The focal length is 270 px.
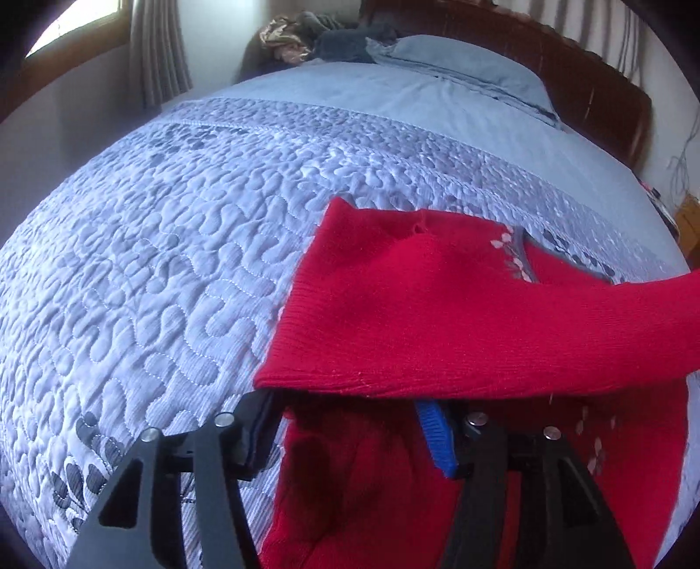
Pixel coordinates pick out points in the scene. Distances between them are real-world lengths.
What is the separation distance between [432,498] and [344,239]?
16.1 cm

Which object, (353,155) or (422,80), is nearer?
(353,155)

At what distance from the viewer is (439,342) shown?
0.362 feet

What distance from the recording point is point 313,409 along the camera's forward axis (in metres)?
0.124

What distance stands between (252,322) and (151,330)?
7.0cm

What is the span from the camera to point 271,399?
91mm

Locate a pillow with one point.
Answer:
(460, 74)

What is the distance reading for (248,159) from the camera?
10.42 inches

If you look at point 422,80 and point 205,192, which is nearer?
point 205,192

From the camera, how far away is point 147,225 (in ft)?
0.634

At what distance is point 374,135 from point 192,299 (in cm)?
32.9

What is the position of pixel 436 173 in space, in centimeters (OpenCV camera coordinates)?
(10.8, -15.4, 29.6)

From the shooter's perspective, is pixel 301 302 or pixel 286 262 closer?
pixel 301 302

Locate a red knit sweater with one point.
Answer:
(429, 315)

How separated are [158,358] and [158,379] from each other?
0.045ft

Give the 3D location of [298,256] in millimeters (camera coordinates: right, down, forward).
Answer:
(-36, -29, 188)

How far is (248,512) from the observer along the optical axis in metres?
0.091

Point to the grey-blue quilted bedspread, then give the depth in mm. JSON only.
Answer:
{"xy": [174, 244], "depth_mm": 184}

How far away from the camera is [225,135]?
0.309 m

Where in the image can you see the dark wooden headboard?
[590,83]

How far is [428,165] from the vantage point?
30.7 centimetres
